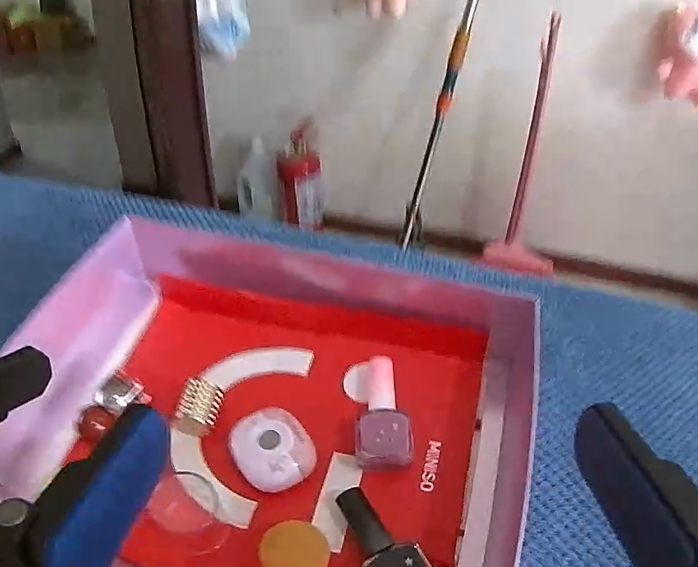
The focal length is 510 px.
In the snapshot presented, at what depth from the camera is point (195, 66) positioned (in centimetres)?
68.9

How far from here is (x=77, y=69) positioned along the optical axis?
10.269 ft

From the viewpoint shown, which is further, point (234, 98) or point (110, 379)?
point (234, 98)

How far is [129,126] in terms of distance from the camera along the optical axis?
4.999 ft

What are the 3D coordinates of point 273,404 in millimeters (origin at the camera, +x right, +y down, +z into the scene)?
(-51, 81, 330)

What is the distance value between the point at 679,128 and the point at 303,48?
1039 millimetres

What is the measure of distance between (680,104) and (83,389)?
4.497 feet

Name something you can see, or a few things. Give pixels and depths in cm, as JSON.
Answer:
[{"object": "purple nail polish", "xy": [383, 429], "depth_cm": 29.3}, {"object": "lilac gadget", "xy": [272, 449], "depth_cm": 27.9}, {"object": "orange disc", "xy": [294, 549], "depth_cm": 24.2}, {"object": "black nail polish", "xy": [388, 555], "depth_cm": 23.4}]

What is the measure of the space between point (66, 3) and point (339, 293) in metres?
4.476

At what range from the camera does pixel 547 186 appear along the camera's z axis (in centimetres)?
131.5

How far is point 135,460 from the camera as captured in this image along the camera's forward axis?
0.308 feet

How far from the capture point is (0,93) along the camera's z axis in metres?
1.877

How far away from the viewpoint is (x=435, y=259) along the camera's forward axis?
0.442 metres

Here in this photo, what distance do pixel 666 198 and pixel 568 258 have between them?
0.367 meters

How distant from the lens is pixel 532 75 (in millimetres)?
1116

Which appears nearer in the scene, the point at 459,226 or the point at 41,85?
the point at 459,226

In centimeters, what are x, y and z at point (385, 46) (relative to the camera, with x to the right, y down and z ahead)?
(8.8, -60.4, 118.2)

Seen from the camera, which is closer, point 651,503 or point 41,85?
point 651,503
